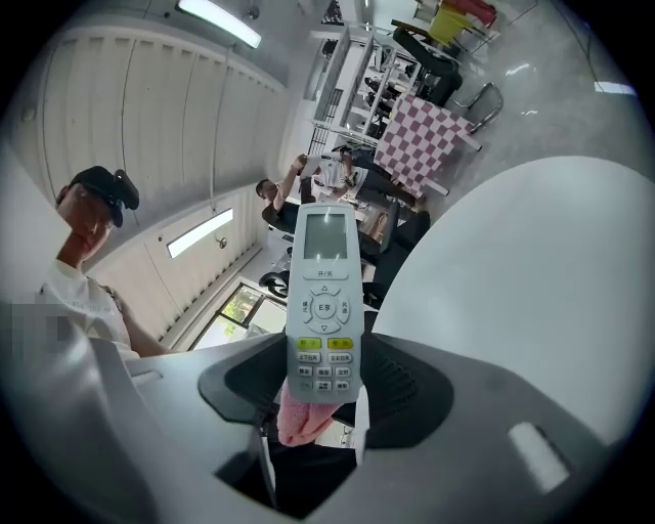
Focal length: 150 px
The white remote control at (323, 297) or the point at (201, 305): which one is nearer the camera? the white remote control at (323, 297)
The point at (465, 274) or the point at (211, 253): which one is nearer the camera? the point at (465, 274)
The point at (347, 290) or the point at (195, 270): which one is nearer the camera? the point at (347, 290)
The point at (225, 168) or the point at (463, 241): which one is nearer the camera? the point at (463, 241)
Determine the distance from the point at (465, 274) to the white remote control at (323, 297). approximately 19.0 centimetres
